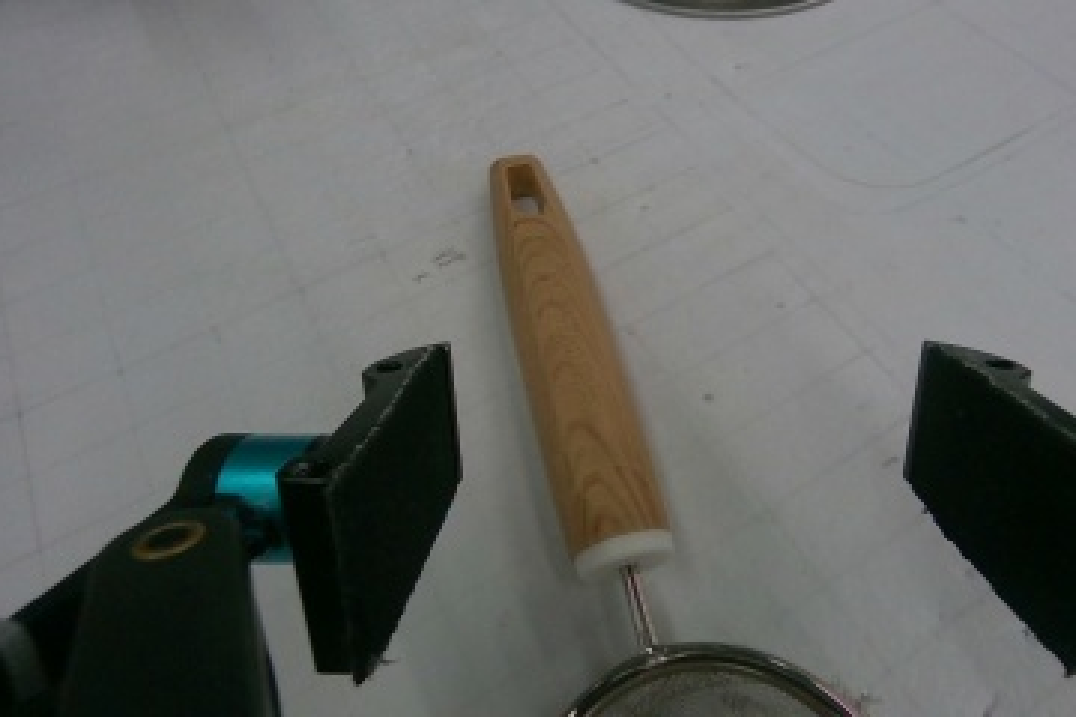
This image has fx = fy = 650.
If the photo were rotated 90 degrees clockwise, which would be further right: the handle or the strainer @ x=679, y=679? The handle.
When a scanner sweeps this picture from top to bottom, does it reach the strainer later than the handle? Yes.
